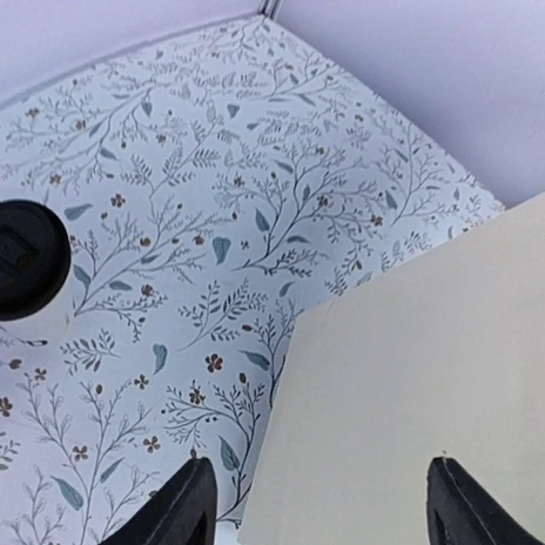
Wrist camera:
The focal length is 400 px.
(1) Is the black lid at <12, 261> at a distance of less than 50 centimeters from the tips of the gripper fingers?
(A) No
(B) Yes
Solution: (B) Yes
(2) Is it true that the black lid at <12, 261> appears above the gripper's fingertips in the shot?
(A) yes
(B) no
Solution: (A) yes
